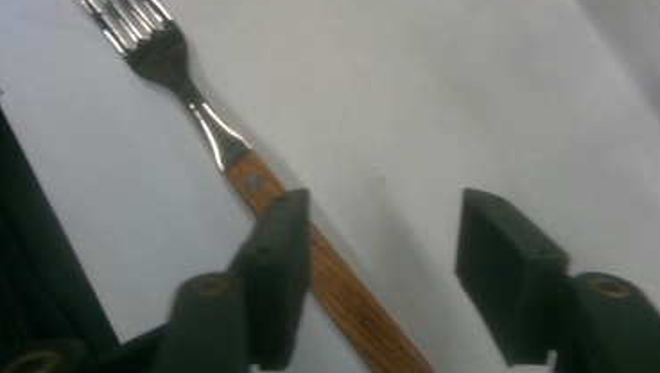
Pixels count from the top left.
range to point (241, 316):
6.2cm
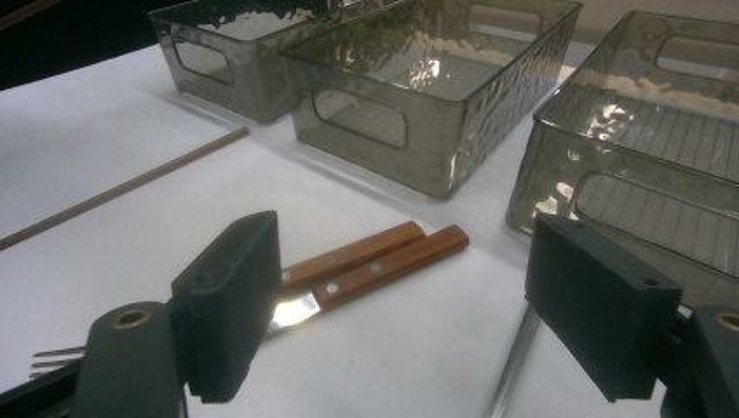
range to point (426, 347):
19.0cm
